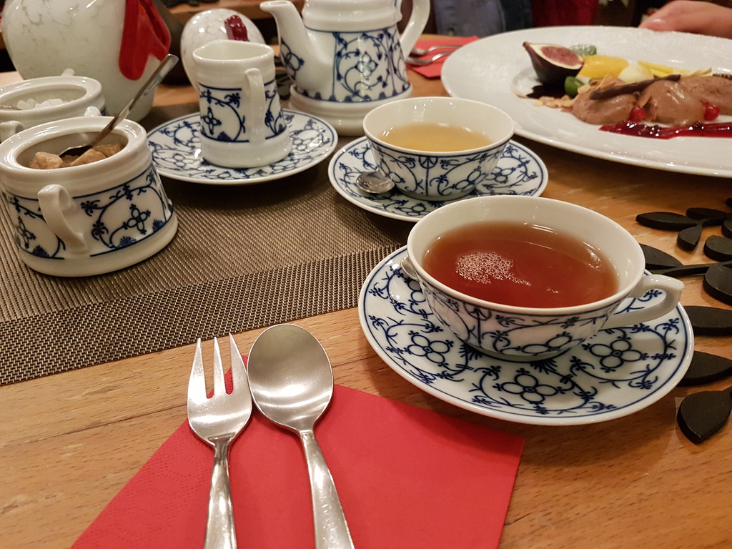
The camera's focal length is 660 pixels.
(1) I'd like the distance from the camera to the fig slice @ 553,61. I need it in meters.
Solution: 0.592 meters
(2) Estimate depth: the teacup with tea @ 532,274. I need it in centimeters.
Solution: 29.1 centimeters
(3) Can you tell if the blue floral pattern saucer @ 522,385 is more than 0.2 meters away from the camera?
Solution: Yes
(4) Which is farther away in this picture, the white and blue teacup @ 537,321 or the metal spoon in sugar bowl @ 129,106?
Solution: The metal spoon in sugar bowl
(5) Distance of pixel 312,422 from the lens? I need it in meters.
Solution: 0.255 meters
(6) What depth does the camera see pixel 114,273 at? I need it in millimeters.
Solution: 349 millimeters
